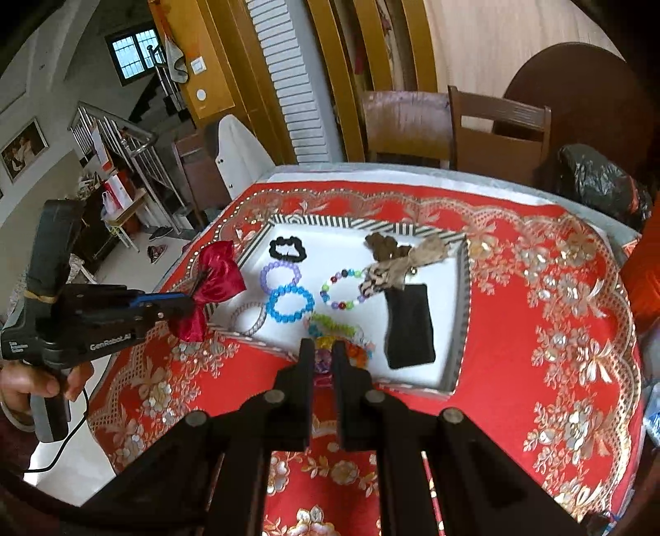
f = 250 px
- pixel (284, 419) to pixel (227, 378) straight line (cm): 25.7
- distance from camera to pixel (284, 419) (cm): 7.6
- nearer of pixel (396, 426) and pixel (337, 263): pixel (396, 426)
- dist pixel (382, 196) to pixel (337, 263) (cm): 19.8
- sensor-to-pixel (382, 196) distance (cm): 47.4
